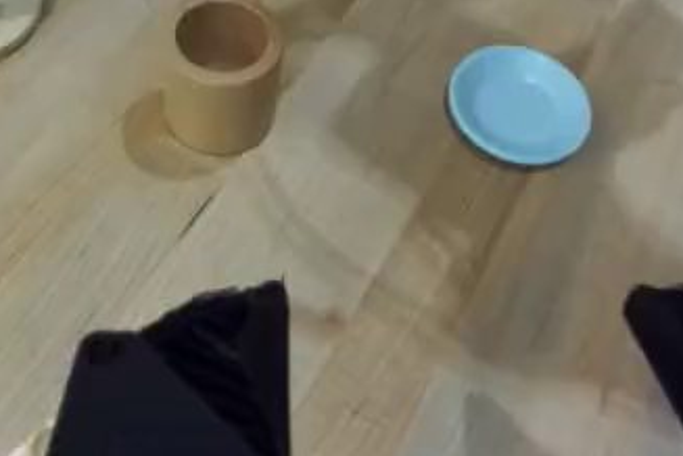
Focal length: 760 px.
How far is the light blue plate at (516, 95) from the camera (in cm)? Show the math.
Real span: about 7.9 cm
Opposite edges: (450, 105), (590, 105)
Span in the image = 590 - 450 = 140 px
Depth = focal length * real span / span in the image = 760 * 7.9 / 140 = 42.9 cm
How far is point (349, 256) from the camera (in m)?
0.373
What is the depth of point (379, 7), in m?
0.450
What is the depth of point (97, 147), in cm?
38.7
